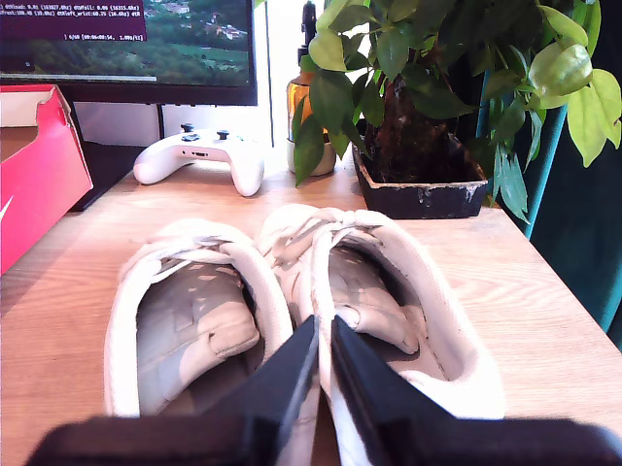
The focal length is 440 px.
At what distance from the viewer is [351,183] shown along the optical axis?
1.764ft

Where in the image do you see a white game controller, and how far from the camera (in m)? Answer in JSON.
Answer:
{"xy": [198, 155], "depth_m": 0.522}

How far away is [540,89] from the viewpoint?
1.270 ft

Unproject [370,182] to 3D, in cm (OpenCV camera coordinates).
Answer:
(5.4, -5.1, 44.6)

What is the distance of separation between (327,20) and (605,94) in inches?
10.51

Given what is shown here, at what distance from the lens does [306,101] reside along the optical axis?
496 mm

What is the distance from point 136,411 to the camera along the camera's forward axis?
18.0 centimetres

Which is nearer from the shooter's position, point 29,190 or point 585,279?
point 29,190

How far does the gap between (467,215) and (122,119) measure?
474 mm

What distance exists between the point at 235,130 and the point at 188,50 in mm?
177

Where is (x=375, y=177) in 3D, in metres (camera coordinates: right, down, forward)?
(0.067, -0.063, 0.500)

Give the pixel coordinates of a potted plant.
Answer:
(417, 116)

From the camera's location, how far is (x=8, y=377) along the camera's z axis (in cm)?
28.4

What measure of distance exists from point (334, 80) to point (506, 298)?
25.2cm

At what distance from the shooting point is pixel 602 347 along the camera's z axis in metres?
0.309

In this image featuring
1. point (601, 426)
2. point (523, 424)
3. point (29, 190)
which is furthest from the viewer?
point (29, 190)

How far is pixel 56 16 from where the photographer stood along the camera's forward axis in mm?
412

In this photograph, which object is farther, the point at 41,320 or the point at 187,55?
the point at 187,55

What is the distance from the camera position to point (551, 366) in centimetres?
29.4
